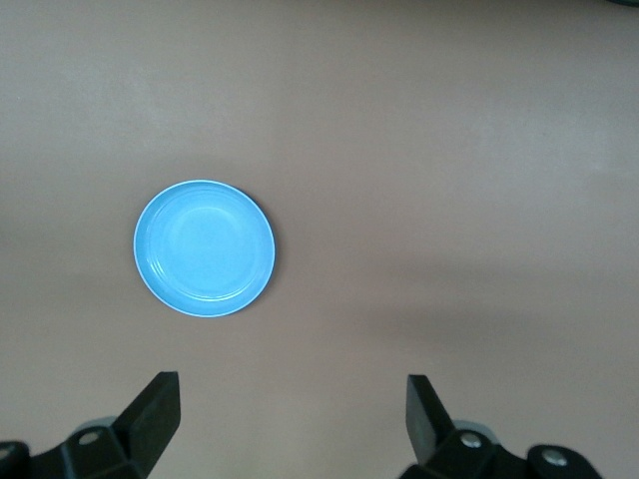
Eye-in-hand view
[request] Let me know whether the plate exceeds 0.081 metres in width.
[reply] yes
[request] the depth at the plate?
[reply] Estimated at 0.565 metres.
